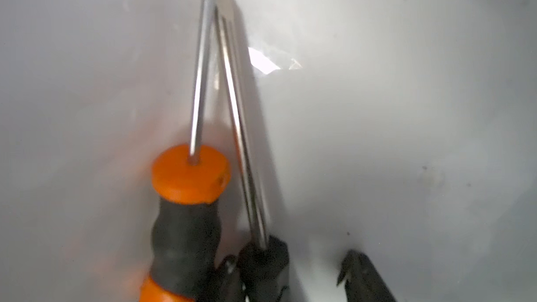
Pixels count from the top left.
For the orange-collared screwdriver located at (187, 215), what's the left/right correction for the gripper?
3.1 centimetres left
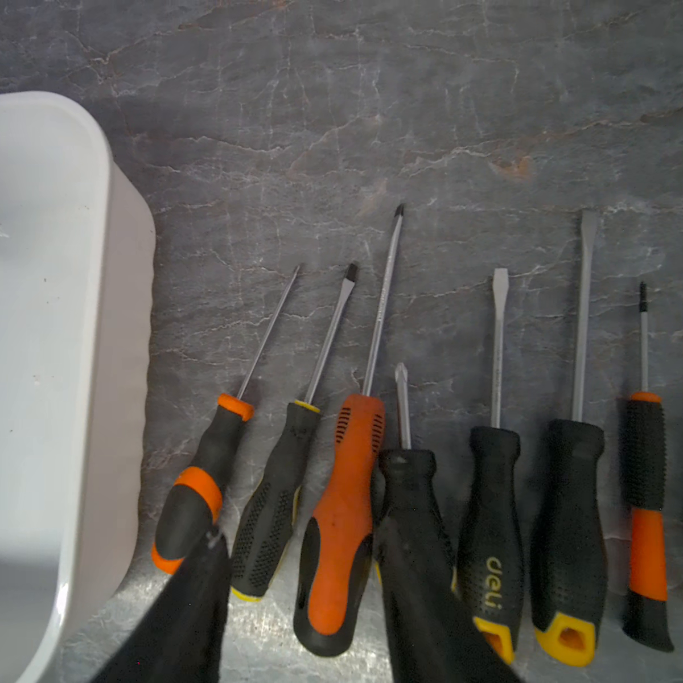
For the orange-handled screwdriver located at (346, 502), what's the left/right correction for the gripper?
1.9 centimetres right
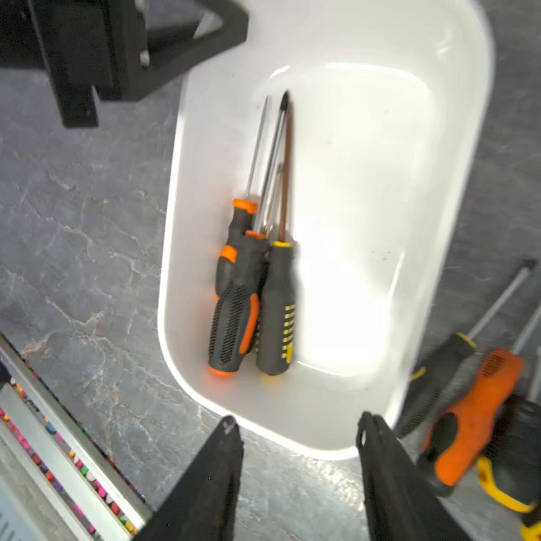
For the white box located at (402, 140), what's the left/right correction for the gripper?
6.8 centimetres right
